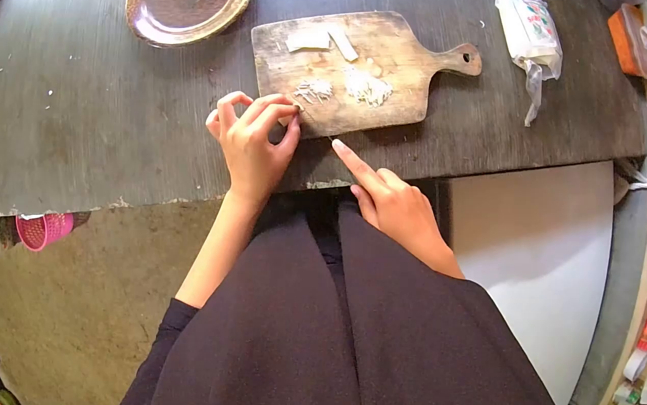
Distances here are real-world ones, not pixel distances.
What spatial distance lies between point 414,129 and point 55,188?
1.830ft

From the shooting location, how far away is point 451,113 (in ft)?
1.331

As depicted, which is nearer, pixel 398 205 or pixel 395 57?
pixel 398 205

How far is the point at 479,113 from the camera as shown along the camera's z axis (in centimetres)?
41.2

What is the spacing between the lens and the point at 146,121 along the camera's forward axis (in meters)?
0.370

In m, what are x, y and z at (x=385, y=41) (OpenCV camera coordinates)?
(0.085, -0.211, 0.373)

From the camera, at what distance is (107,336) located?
1.359 meters

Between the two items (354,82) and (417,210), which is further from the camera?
(354,82)

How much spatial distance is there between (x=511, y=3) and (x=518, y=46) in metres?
0.071

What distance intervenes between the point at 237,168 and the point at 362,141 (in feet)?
0.532

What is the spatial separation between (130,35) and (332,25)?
0.297 metres

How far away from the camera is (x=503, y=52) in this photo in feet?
1.324

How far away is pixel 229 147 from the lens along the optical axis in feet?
1.108

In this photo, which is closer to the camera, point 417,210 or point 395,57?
point 417,210

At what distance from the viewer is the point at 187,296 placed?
356mm

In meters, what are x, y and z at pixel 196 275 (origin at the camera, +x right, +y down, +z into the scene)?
(-0.155, 0.091, 0.361)

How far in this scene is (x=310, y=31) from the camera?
36.2 cm

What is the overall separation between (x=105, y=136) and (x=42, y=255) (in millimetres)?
1645

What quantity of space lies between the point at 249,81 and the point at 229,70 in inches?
1.28

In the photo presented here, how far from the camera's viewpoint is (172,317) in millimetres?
350

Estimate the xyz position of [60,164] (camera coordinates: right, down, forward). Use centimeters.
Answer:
(-41.1, -5.2, 36.6)
